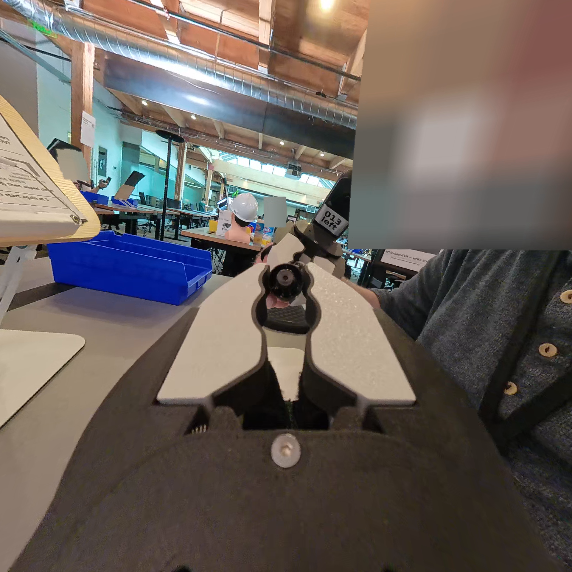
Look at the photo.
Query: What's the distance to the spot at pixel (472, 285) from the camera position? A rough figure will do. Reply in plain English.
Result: The range from the camera to the spot at pixel (472, 285) is 0.32 metres.
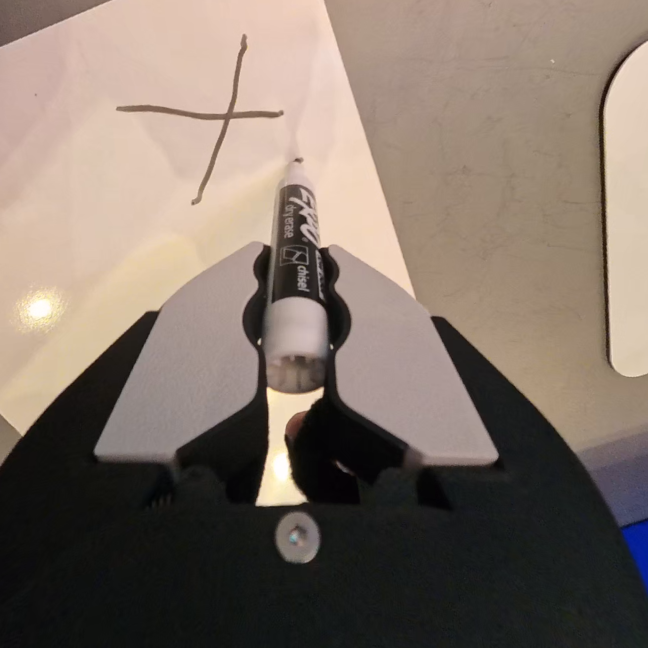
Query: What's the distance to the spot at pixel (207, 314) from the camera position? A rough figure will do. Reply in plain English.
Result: The range from the camera to the spot at pixel (207, 314) is 0.09 metres.
